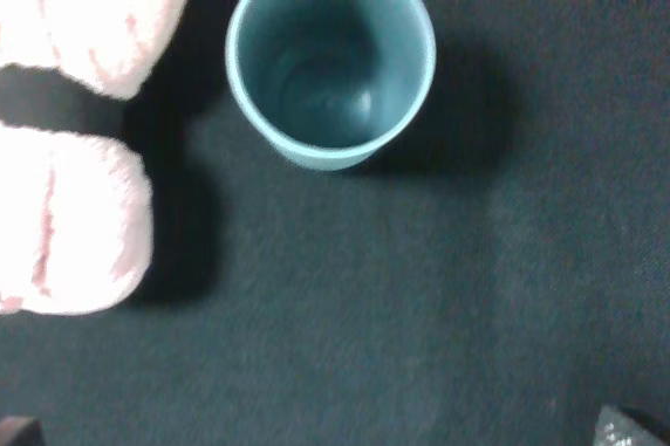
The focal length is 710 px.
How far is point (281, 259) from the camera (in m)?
0.366
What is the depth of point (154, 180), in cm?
36.4
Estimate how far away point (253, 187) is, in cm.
36.3
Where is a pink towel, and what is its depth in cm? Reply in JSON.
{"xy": [32, 177], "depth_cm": 29.3}
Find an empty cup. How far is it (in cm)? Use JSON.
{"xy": [329, 76], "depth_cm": 35.7}
